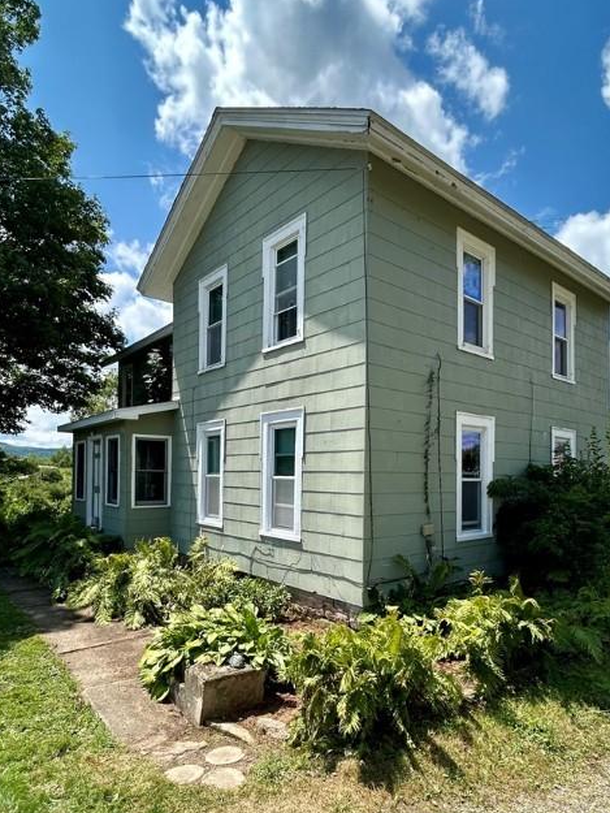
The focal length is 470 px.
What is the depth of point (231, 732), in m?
3.877
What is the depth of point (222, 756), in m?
3.529
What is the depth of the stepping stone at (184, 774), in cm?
329.7
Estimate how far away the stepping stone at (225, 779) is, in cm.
324.8
